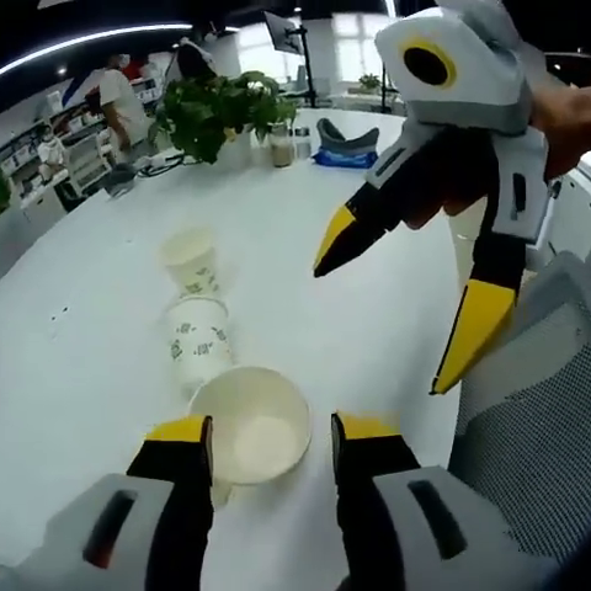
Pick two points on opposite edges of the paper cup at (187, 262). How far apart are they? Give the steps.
True span ≈ 6.2 cm
Opposite edges: (163, 265), (215, 259)
Apparent span = √((215 − 163)² + (265 − 259)²) = 52 px
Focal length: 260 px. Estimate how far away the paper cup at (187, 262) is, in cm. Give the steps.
Distance = focal length × true span ÷ apparent span = 260 × 6.2 ÷ 52 = 31.0 cm
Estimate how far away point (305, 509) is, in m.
0.17
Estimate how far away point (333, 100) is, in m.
2.55
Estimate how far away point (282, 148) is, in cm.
63.3
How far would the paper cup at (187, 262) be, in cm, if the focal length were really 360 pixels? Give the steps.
Distance = focal length × true span ÷ apparent span = 360 × 6.2 ÷ 52 = 42.9 cm
